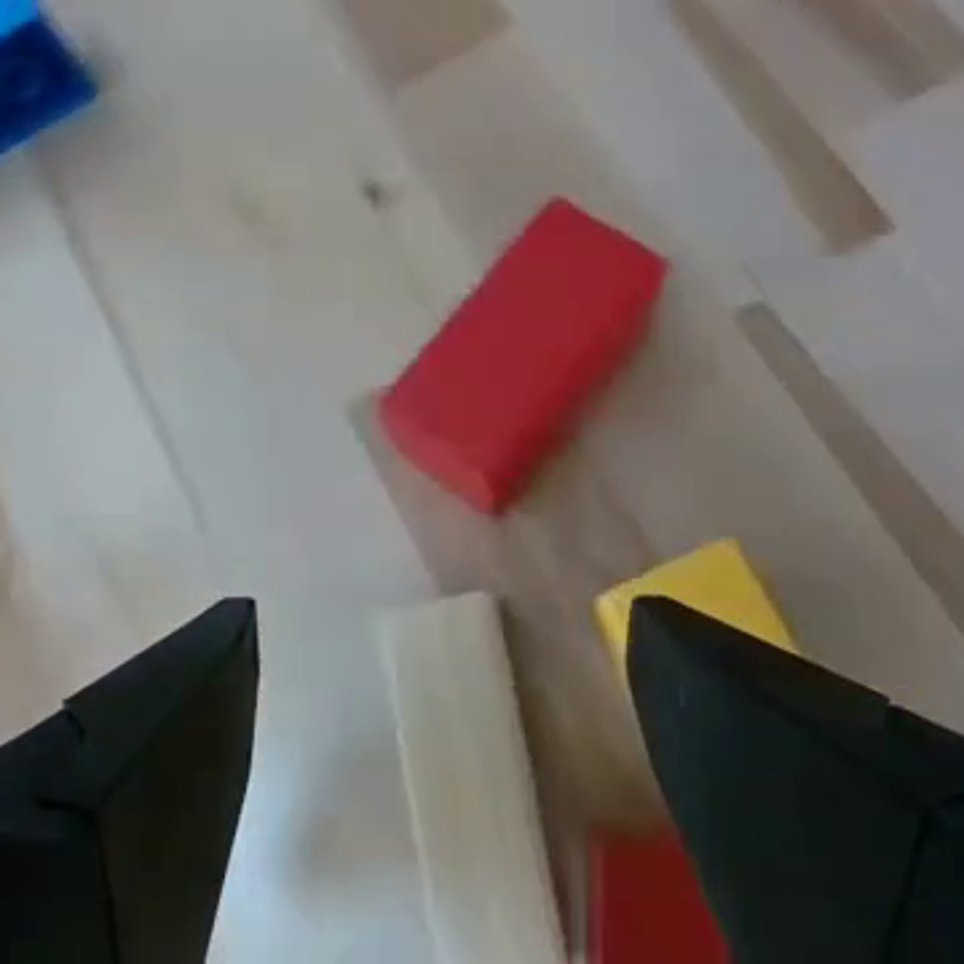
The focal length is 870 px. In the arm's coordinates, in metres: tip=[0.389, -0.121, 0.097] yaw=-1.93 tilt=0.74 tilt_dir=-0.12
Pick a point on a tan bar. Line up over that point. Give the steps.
Tan bar: pixel (453, 780)
Where the gripper would land: (494, 715)
Gap right in the picture ≈ -0.010 m
Gap up in the picture ≈ -0.014 m
Picture right, in the arm's axes = (cos(yaw), sin(yaw)) = (cos(-1.93), sin(-1.93)) = (-0.352, -0.936)
Picture up, in the arm's axes = (-sin(yaw), cos(yaw)) = (0.936, -0.352)
Move = gap right * picture right + gap up * picture up = -0.010 * (-0.352, -0.936) + (-0.014) * (0.936, -0.352) = (-0.010, 0.014) m
Goal = tip + move = (0.389, -0.121) + (-0.010, 0.014) = (0.379, -0.107) m
Length of the move = sqrt((-0.010)^2 + 0.014^2) = 0.017 m
Already lined up (within 0.02 m)? 0.017 < 0.02, so yes
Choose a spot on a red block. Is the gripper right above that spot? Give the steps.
Red block: pixel (528, 352)
Where the gripper would land: (494, 715)
Gap right in the picture ≈ 0.013 m
Gap up in the picture ≈ 0.067 m
Picture right, in the arm's axes = (cos(yaw), sin(yaw)) = (cos(-1.93), sin(-1.93)) = (-0.352, -0.936)
Picture up, in the arm's axes = (-sin(yaw), cos(yaw)) = (0.936, -0.352)
Move = gap right * picture right + gap up * picture up = 0.013 * (-0.352, -0.936) + 0.067 * (0.936, -0.352) = (0.058, -0.036) m
Goal = tip + move = (0.389, -0.121) + (0.058, -0.036) = (0.447, -0.157) m
Length of the move = sqrt(0.058^2 + (-0.036)^2) = 0.068 m
Lined up (within 0.02 m)? 0.068 >= 0.02, so no
